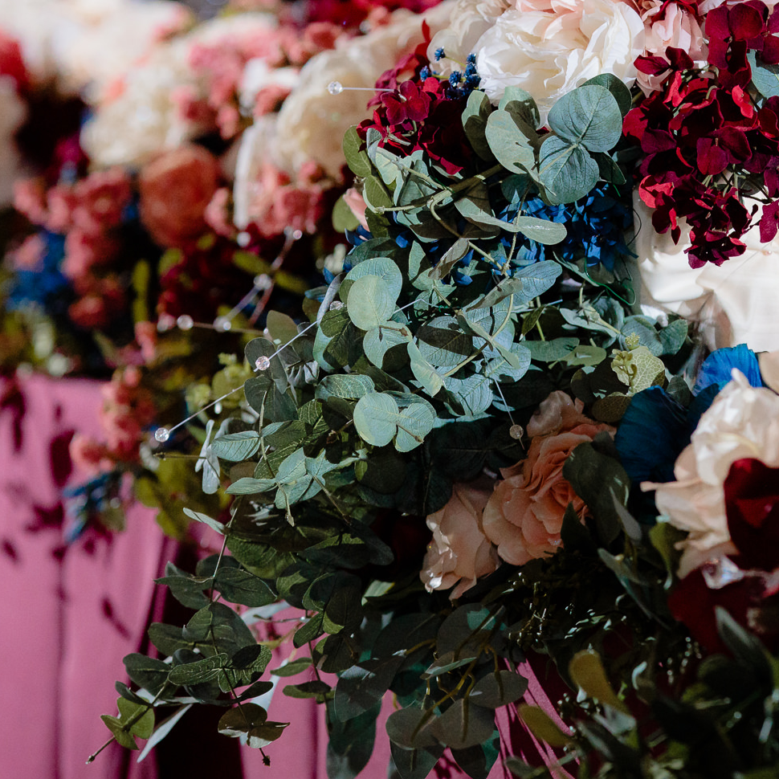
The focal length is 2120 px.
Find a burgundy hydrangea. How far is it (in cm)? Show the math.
Pixel: (723, 138)
Edge pixels: (713, 263), (732, 4)
Size in pixels = √((732 - 713)² + (263 - 4)²) = 260 px
True size ≈ 13.8 cm
Depth = focal length · true size / size in pixels = 2120 · 13.8 / 260 = 112.5 cm
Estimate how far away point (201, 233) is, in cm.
170.3
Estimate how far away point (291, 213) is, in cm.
150.3
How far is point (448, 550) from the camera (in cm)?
116.8
